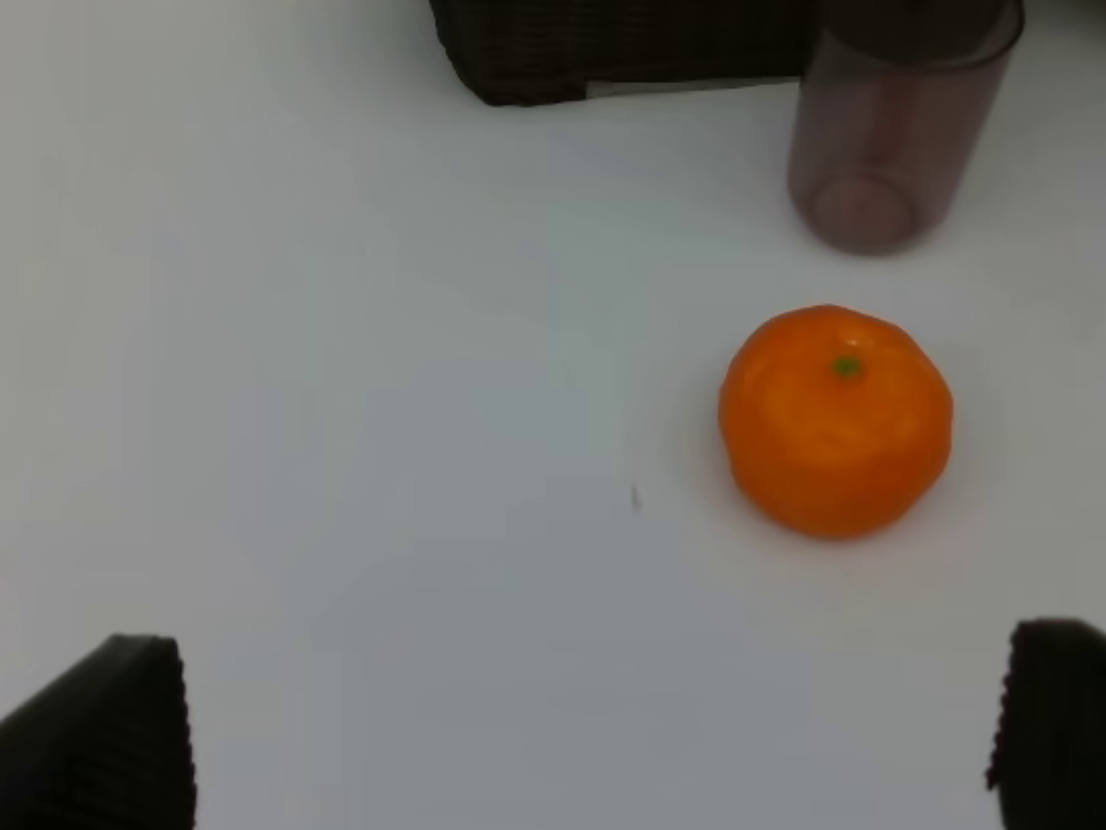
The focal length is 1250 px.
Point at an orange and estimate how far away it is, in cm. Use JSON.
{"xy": [836, 420], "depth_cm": 39.2}
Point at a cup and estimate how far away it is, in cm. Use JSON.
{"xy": [898, 96], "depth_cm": 42.9}
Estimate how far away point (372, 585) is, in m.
0.418
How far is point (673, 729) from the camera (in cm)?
38.7
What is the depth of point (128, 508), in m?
0.436
